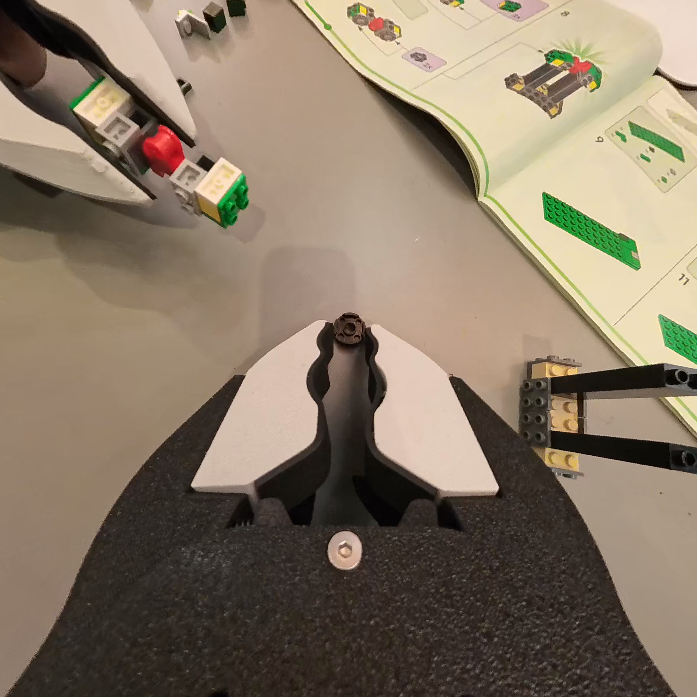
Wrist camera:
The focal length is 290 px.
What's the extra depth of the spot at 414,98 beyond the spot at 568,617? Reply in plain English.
It's 0.125 meters farther away.
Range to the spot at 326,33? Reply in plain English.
The camera is 0.186 meters from the spot at 326,33.
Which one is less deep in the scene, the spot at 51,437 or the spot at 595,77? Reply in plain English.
The spot at 51,437, I think.
